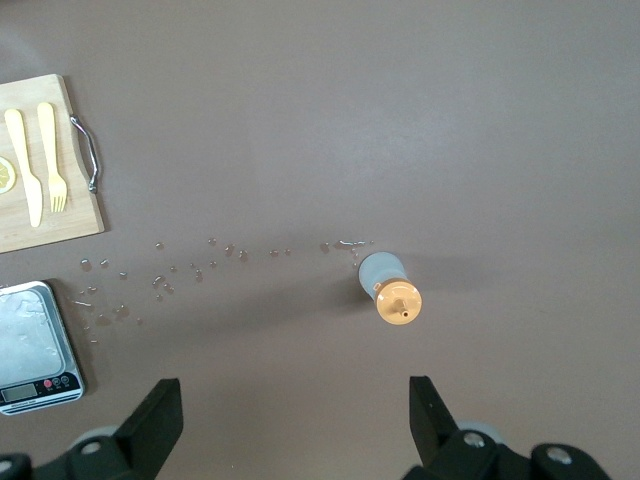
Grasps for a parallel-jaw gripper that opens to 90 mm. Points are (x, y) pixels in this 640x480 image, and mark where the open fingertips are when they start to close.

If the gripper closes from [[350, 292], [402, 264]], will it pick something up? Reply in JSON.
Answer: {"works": false, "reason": "slips"}

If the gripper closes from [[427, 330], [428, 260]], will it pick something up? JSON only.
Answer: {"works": false, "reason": "slips"}

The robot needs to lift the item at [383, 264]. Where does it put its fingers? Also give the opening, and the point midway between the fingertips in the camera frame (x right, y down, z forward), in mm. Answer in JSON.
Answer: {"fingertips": [[368, 309], [418, 278]], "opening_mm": 72, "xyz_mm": [87, 64, 474]}

